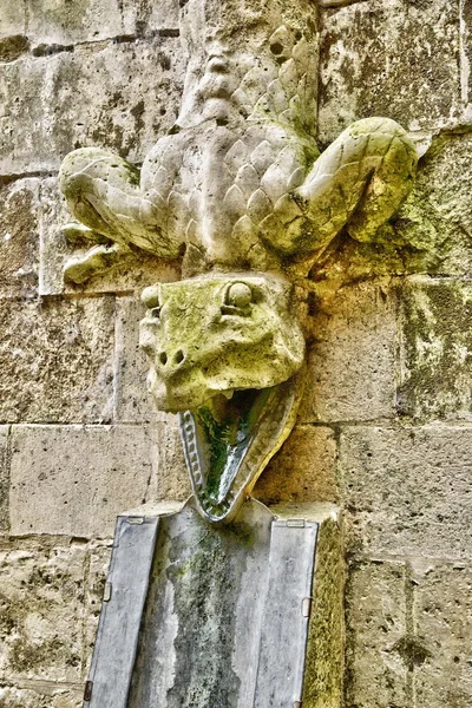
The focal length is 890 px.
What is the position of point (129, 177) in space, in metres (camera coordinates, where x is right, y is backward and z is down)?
(-0.30, -2.47, -0.49)

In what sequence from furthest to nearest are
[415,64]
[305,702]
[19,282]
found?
1. [19,282]
2. [415,64]
3. [305,702]

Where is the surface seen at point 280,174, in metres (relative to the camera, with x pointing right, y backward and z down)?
(0.11, -2.21, -0.45)

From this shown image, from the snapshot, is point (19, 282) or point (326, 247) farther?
point (19, 282)

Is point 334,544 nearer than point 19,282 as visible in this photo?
Yes

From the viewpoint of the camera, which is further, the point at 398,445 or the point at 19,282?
the point at 19,282

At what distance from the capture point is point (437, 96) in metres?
2.33

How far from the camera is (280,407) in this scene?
7.55 ft

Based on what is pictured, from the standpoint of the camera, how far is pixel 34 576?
2.62 meters

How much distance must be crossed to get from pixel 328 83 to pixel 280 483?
1103 millimetres

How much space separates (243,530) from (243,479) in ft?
0.41

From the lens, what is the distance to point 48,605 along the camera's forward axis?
2.59 m

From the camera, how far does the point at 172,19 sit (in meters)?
2.67

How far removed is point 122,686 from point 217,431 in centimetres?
66

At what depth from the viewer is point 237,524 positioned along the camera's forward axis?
7.30 ft

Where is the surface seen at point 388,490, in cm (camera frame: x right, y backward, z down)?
(39, -226, 34)

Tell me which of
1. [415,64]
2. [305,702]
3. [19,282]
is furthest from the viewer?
[19,282]

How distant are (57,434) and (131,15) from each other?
1291mm

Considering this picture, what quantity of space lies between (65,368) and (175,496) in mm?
528

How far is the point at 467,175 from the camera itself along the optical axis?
2289 mm

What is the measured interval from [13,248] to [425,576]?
1594 millimetres

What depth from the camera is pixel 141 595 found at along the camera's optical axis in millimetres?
2199

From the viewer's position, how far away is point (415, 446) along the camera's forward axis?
224 centimetres
